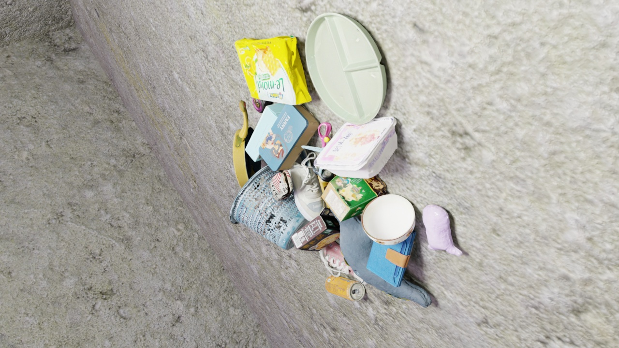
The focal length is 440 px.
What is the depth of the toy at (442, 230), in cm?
87.7
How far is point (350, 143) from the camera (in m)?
0.876
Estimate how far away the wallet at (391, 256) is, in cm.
100.8
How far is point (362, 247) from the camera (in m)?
1.059
